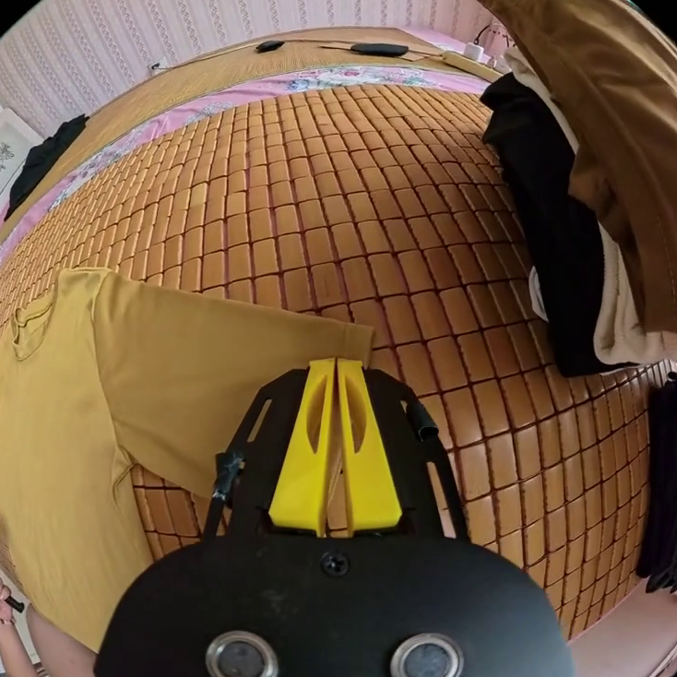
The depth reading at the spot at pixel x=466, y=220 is 8.8 inches.
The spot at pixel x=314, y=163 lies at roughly 10.2 inches from the camera.
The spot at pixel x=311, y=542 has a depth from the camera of 1.7 inches.
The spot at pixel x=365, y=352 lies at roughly 7.3 inches from the camera.
